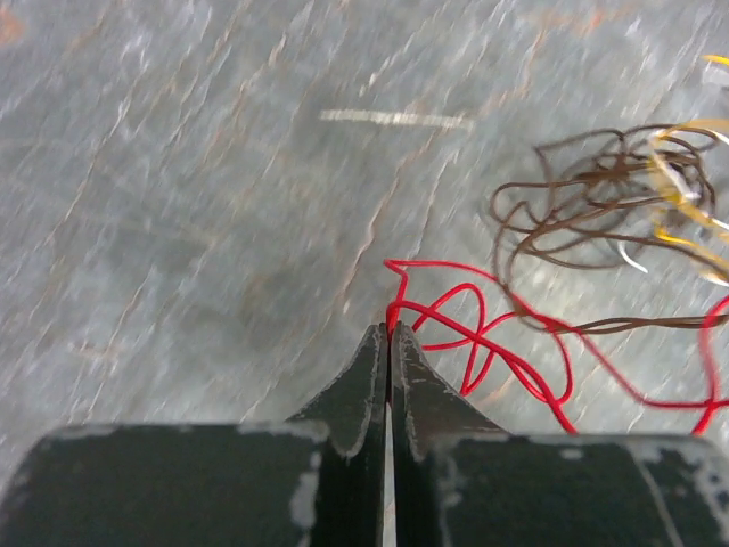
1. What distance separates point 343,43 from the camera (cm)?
About 21.9 cm.
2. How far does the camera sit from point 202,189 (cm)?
About 22.1 cm.
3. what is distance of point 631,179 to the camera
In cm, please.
About 23.0 cm.
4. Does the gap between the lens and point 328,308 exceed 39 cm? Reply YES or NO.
NO.
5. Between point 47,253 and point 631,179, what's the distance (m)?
About 0.270 m.
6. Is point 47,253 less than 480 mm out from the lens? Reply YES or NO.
YES.
